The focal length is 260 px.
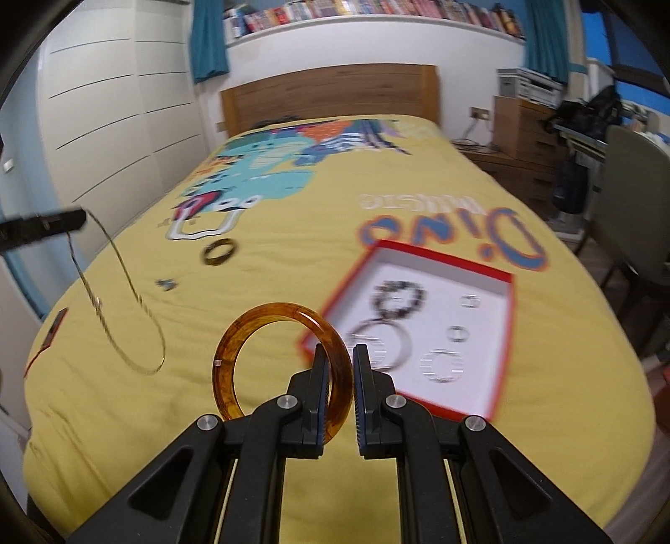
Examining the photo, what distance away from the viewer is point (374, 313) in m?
0.319

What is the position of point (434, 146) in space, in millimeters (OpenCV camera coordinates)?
(438, -655, 1031)

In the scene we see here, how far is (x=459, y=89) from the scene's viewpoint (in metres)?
1.294

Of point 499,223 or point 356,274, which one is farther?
point 499,223

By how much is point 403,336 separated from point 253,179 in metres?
0.769

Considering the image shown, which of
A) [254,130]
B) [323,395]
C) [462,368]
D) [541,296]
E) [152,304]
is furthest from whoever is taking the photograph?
[254,130]

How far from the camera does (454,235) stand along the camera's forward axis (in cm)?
41.5

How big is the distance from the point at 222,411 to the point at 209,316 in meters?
0.268

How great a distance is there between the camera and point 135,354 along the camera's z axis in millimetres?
303

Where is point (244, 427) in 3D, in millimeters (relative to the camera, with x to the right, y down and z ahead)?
(-31, 46, 70)

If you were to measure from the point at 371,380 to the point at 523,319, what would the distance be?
0.949 ft

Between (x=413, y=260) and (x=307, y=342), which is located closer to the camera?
(x=307, y=342)

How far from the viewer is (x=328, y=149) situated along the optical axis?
3.418 ft

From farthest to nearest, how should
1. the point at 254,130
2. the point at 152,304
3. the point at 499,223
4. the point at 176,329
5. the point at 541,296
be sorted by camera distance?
the point at 254,130 > the point at 499,223 > the point at 152,304 > the point at 176,329 > the point at 541,296

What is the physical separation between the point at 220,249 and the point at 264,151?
967mm

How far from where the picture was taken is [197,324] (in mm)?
334

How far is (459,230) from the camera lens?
0.427 meters

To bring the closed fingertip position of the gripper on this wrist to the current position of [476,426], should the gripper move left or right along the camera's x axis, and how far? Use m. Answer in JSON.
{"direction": "right", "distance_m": 0.040}

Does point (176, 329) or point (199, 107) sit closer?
point (176, 329)

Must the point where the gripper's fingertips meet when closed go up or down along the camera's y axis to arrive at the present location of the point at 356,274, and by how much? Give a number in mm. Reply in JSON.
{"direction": "up", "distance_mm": 51}

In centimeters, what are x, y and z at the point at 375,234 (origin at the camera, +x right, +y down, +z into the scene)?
(6.0, -8.9, 44.3)

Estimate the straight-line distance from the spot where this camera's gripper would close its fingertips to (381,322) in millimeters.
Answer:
184

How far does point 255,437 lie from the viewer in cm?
6.0

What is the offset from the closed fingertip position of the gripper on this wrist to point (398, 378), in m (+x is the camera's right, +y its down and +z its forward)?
(0.059, 0.060, 0.123)

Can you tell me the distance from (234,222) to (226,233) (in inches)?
1.80

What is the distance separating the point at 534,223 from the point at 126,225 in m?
1.766

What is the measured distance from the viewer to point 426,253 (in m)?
0.346
